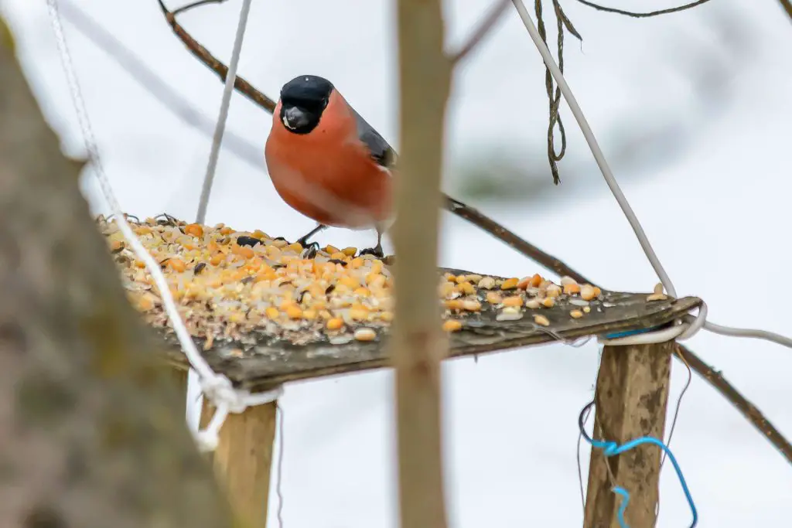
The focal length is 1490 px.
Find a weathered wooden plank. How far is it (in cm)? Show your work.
Position in the image: (344, 301)
Endpoints: (126, 287), (696, 305)
Span in the image = sqrt((696 - 126)^2 + (305 - 287)^2) = 570 px
Actual span: about 37.0 cm
Distance = focal length * actual span / span in the image = 1490 * 37.0 / 570 = 96.7 cm
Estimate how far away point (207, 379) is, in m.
0.808
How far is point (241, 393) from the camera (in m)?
0.817
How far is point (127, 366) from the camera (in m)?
0.560
